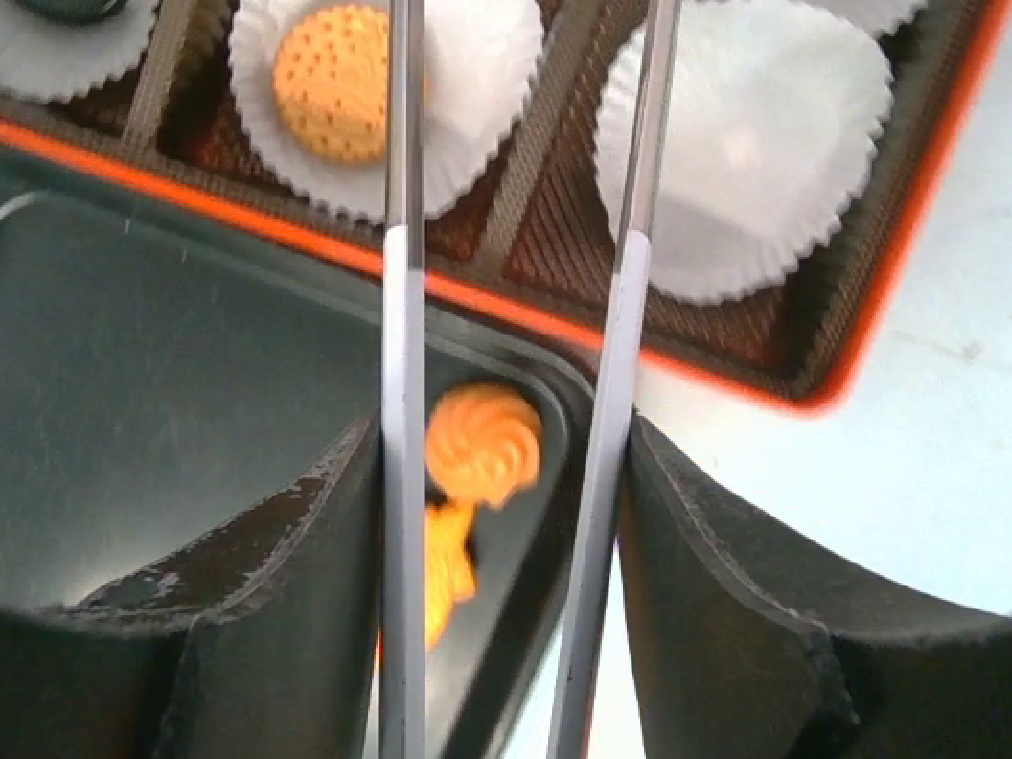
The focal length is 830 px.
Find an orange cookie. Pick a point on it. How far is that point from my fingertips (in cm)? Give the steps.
Where the fingertips would meet: pixel (504, 431), depth ≈ 14.9 cm
Orange cookie: pixel (485, 418), depth ≈ 27.7 cm
Forward = object depth - fingertip depth = 27.7 - 14.9 = 12.8 cm
Right of the fingertips ≈ -0.8 cm
Down from the fingertips ≈ 1.0 cm
Total distance = √(forward² + right² + down²) = √(12.8² + (-0.8)² + 1.0²) = 12.9 cm
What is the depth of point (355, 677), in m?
0.10
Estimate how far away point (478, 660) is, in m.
0.30
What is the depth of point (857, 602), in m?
0.07
